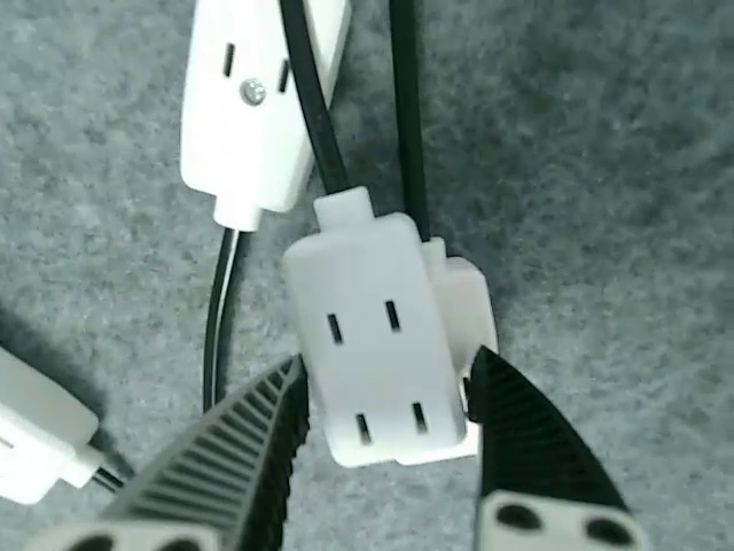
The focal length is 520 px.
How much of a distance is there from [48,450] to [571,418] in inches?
5.76

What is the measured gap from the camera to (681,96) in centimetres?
12.2

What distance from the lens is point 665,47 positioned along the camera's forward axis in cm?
11.9

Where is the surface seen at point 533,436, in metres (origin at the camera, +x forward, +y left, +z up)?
(0.093, -0.030, -0.029)

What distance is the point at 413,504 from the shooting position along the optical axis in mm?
163

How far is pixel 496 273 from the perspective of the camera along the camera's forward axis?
0.451 feet

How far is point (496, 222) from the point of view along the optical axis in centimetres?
13.3

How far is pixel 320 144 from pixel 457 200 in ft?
0.135

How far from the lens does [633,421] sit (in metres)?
0.149

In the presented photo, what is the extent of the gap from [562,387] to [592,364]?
0.010 m

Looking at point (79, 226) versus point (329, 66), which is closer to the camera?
point (329, 66)

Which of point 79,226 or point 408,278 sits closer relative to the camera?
point 408,278

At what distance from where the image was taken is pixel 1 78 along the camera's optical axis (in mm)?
129

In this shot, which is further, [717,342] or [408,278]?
[717,342]

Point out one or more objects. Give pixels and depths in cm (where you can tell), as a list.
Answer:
- white outlet socket (368,304): 10.7 cm
- black cord (314,125)

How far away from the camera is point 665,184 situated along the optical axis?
12.8 cm

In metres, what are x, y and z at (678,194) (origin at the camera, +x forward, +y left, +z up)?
(0.129, -0.078, 0.020)

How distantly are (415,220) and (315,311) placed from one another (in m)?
0.038
